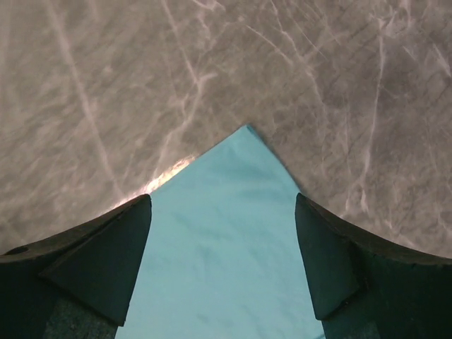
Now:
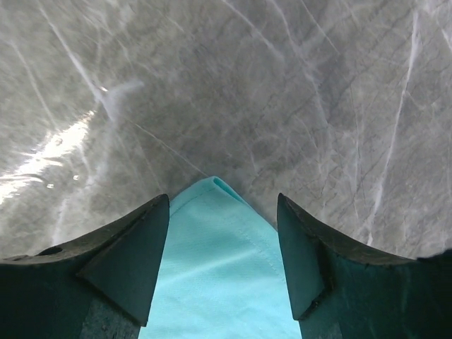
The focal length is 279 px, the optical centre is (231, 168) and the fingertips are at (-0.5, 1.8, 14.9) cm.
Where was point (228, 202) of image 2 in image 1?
[256, 144]
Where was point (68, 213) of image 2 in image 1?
[171, 140]
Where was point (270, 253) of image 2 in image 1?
[283, 188]
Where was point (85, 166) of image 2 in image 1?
[183, 115]
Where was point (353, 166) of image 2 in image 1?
[343, 134]
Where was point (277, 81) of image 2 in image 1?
[288, 76]
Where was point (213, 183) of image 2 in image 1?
[248, 132]
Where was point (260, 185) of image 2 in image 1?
[277, 138]
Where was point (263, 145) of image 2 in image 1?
[279, 113]
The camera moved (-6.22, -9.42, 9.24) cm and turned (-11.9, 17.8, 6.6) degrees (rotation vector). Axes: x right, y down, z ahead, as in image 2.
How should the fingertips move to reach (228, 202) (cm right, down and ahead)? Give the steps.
Same point in image 1: (256, 144)
Lens distortion: small
With the camera's turn undone = (256, 144) rotated by (11.9, -17.8, -6.6) degrees = (161, 84)
Disparity in y = 84 - 202 = -118 px
Pixels from centre = 84 - 168 = -84 px
Depth = (focal length * move down - pixels from centre * move ahead) / disparity = (279 * (-9.42) - (-84) * 9.24) / (-118) = (-2628.18 - (-776.16)) / (-118) = -1852.02 / (-118) = 15.7 cm
Right of the camera = (x - centre x) * depth / focal length = (228 - 231) * 15.7 / 279 = -0.2 cm
Down from the camera = (y - centre y) * depth / focal length = (202 - 168) * 15.7 / 279 = 1.9 cm
From the fingertips = (right, down, depth) - fingertips = (-0.2, 1.9, 15.7) - (-0.5, 1.8, 14.9) = (0.3, 0.1, 0.8) cm
Between the fingers? yes
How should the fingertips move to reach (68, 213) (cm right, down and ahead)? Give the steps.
Same point in image 1: (171, 140)
Lens distortion: small
With the camera's turn undone = (171, 140) rotated by (11.9, -17.8, -6.6) degrees = (58, 85)
Disparity in y = 85 - 213 = -128 px
Pixels from centre = 85 - 168 = -83 px
Depth = (focal length * move down - pixels from centre * move ahead) / disparity = (279 * (-9.42) - (-83) * 9.24) / (-128) = (-2628.18 - (-766.92)) / (-128) = -1861.26 / (-128) = 14.5 cm
Right of the camera = (x - centre x) * depth / focal length = (68 - 231) * 14.5 / 279 = -8.5 cm
Down from the camera = (y - centre y) * depth / focal length = (213 - 168) * 14.5 / 279 = 2.3 cm
From the fingertips = (right, down, depth) - fingertips = (-8.5, 2.3, 14.5) - (-0.5, 1.8, 14.9) = (-8.0, 0.5, -0.4) cm
Between the fingers? no
